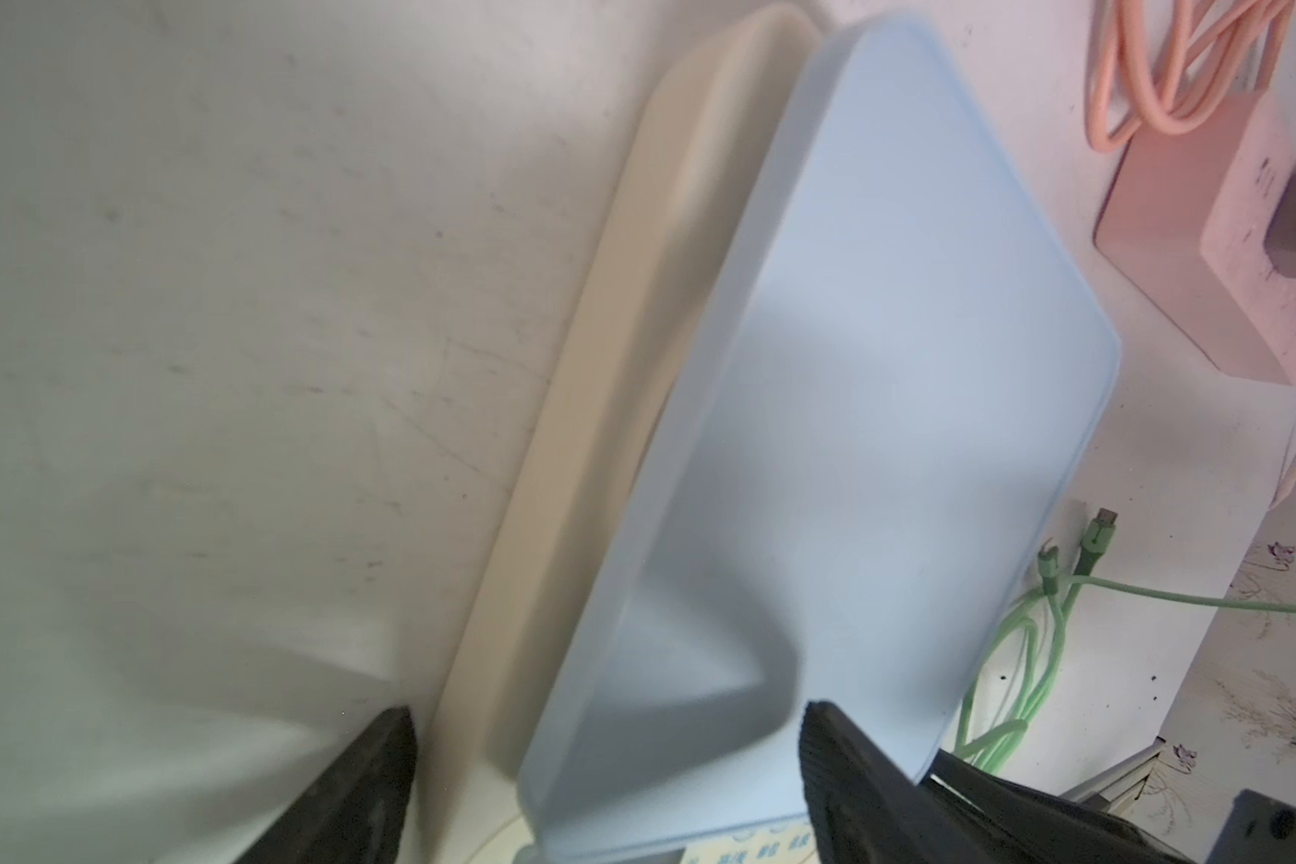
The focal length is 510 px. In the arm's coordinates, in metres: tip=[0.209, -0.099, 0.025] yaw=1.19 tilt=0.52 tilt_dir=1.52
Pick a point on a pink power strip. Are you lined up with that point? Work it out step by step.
Pink power strip: at (1196, 195)
Spot straight below the gripper: (569, 666)
Error right in the image: about 0.201 m
Error up in the image: about 0.096 m
Image right, in the arm's axes = (cos(yaw), sin(yaw)) = (cos(1.19), sin(1.19)) = (0.372, 0.928)
Image up, in the arm's axes = (-sin(yaw), cos(yaw)) = (-0.928, 0.372)
Move = error right * image right + error up * image up = 0.201 * (0.372, 0.928) + 0.096 * (-0.928, 0.372) = (-0.014, 0.222) m
Target = tip + move = (0.209, -0.099) + (-0.014, 0.222) = (0.195, 0.123) m
Distance to move = sqrt((-0.014)^2 + 0.222^2) = 0.222 m
Lined up (within 0.02 m)? 0.222 >= 0.02, so no
